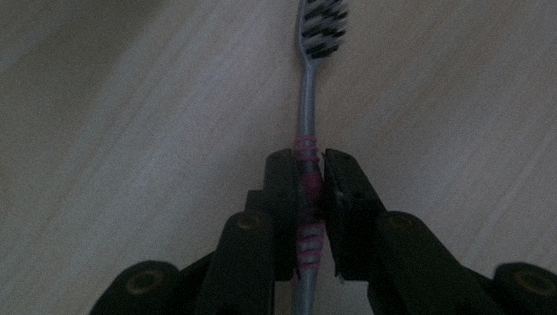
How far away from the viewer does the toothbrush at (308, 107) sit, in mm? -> approx. 114 mm
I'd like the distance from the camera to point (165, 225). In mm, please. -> approx. 113 mm
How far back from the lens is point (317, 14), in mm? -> approx. 109 mm
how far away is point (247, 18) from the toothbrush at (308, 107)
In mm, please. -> approx. 41 mm
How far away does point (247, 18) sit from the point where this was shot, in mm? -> approx. 114 mm
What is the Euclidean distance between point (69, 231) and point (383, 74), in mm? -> approx. 133 mm
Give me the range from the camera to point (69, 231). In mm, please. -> approx. 110 mm
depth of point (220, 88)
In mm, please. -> approx. 114 mm
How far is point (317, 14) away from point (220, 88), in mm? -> approx. 45 mm
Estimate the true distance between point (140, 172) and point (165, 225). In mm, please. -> approx. 22 mm
